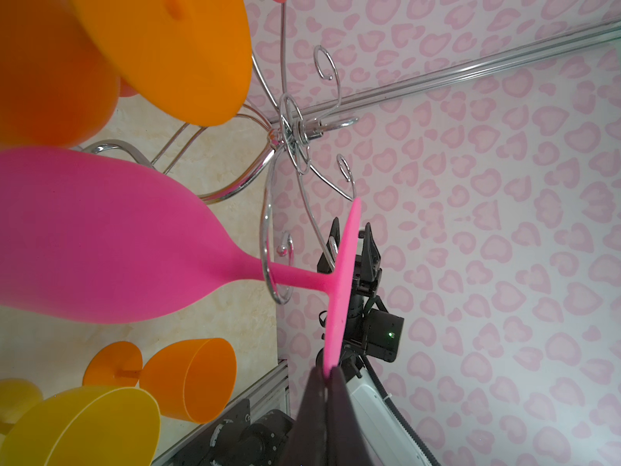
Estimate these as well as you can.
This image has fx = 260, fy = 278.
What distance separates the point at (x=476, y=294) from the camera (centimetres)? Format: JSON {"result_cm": 66.7}
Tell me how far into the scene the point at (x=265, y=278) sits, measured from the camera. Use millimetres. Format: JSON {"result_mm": 113}
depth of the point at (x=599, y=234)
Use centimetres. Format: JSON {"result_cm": 58.8}
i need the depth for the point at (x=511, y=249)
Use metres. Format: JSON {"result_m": 0.648}
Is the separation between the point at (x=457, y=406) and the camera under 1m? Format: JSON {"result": true}
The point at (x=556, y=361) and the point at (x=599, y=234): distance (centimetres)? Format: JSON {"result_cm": 30.1}
